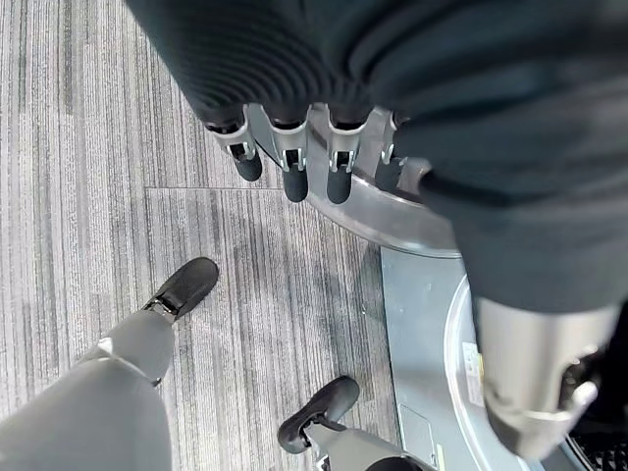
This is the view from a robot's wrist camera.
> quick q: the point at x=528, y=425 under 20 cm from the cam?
Yep
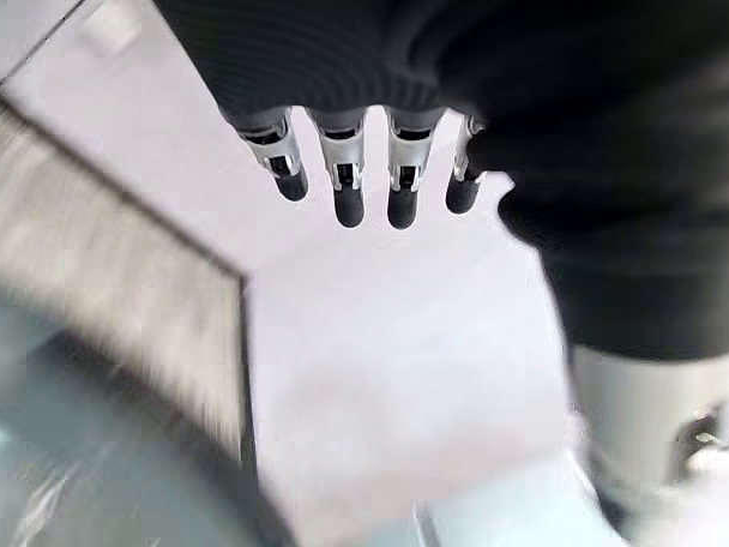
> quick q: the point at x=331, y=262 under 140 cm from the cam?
Yep
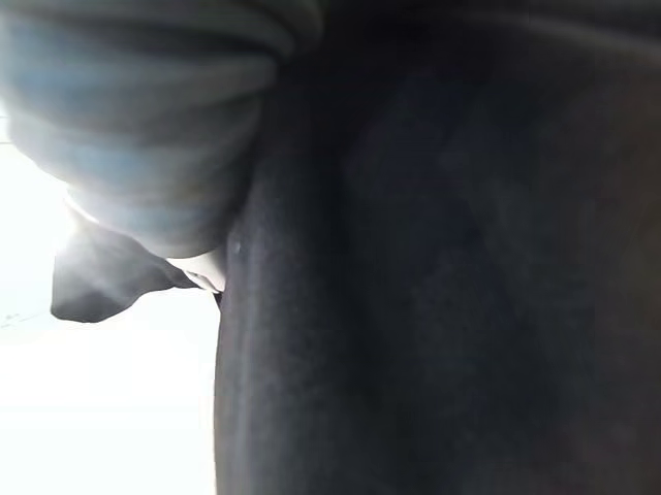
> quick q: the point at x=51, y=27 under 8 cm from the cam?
Yep
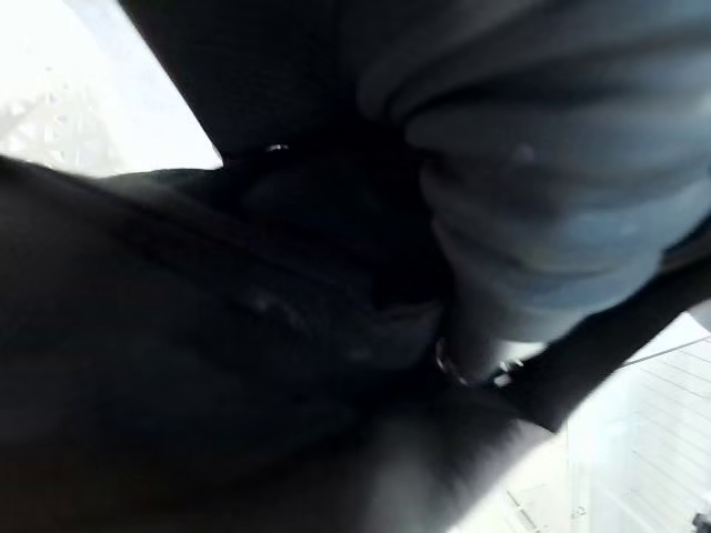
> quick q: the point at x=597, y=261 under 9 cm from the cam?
Yep
